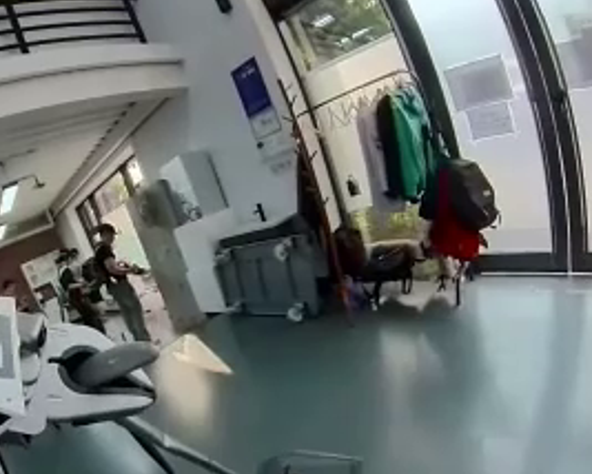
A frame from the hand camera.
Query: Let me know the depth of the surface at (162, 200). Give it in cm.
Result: 341.4
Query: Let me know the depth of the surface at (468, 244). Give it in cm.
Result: 221.7
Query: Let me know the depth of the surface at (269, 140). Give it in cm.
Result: 301.2
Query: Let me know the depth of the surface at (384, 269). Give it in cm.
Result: 256.3
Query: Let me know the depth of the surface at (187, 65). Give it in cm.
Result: 320.8
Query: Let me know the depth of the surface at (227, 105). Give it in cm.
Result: 312.7
